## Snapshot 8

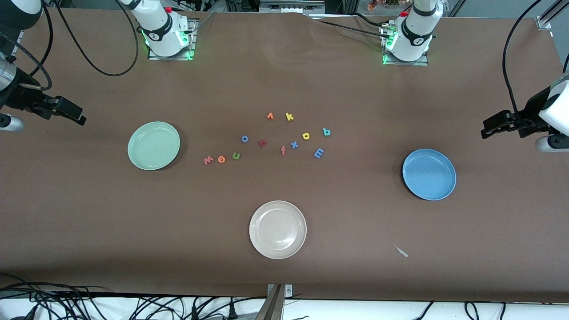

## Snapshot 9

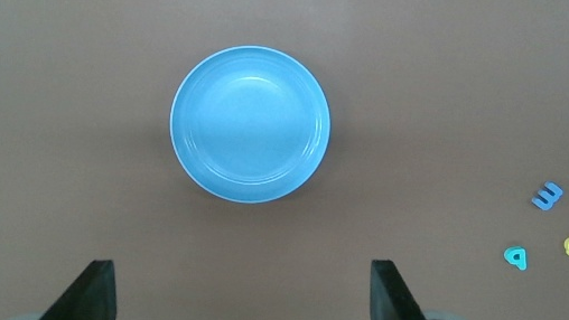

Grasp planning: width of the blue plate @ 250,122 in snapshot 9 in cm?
19.7
